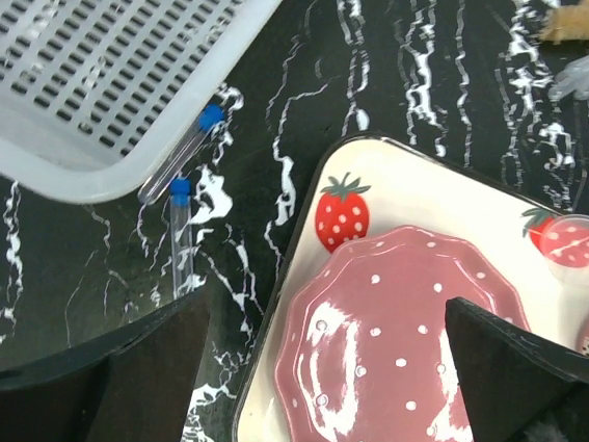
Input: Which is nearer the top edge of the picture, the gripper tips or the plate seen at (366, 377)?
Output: The gripper tips
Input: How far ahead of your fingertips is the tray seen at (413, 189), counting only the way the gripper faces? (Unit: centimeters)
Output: 16.4
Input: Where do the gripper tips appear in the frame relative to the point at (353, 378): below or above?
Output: Above
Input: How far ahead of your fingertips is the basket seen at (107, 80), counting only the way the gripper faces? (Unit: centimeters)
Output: 19.1
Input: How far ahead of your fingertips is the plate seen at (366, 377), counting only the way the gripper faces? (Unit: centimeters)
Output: 3.8
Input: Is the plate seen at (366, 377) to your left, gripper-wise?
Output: No
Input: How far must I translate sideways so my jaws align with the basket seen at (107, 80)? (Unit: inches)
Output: left: 6.2
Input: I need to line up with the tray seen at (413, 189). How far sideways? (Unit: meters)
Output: right: 0.064
